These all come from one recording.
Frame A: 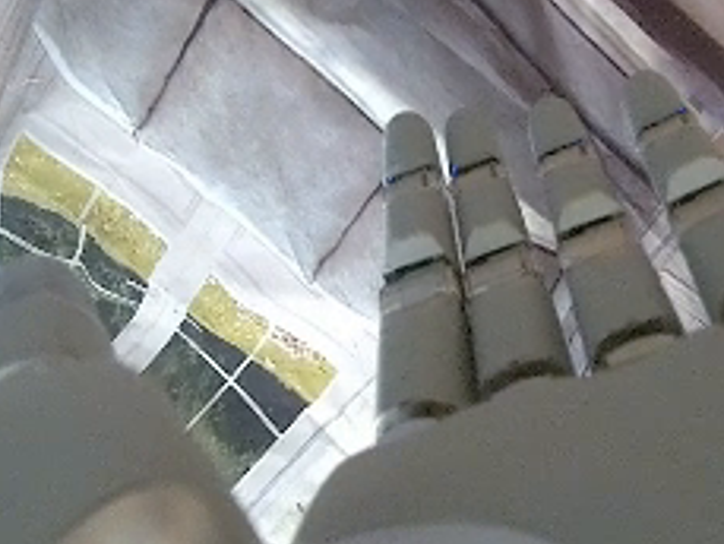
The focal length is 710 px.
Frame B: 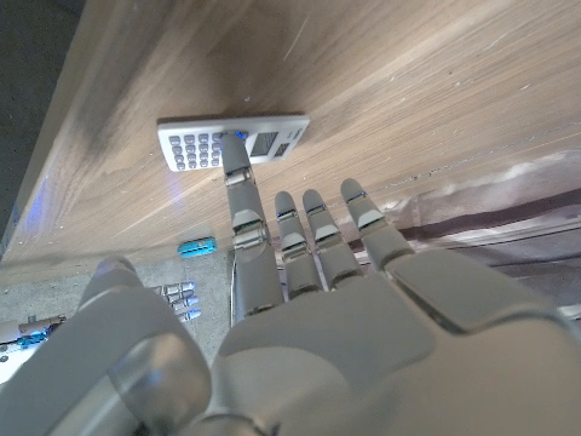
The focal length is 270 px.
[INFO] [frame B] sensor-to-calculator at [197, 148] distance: 16.3 centimeters
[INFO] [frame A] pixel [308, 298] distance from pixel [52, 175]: 24.6 centimeters
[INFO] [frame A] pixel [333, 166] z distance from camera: 59.4 centimeters
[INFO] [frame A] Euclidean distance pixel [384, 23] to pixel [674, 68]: 24.4 centimeters
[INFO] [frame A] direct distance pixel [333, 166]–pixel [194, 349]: 27.3 centimeters
